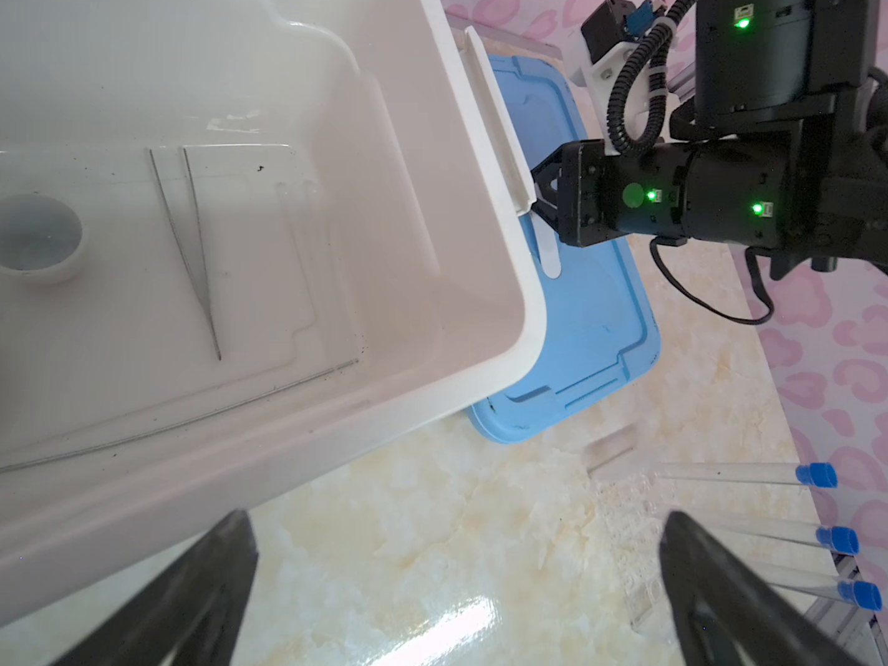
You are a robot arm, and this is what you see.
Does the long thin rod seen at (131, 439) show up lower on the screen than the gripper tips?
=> No
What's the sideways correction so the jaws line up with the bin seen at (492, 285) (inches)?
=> Right by 0.8 in
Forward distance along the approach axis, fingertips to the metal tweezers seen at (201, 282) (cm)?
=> 19.3 cm
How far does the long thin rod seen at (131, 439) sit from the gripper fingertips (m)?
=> 0.237 m
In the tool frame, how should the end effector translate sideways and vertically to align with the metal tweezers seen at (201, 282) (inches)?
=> Left by 6.5 in, down by 1.2 in
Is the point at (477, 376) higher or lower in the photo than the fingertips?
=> Higher
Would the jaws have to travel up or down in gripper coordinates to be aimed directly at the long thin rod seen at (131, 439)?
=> Down
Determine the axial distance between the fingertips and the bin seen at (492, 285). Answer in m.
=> 0.119 m
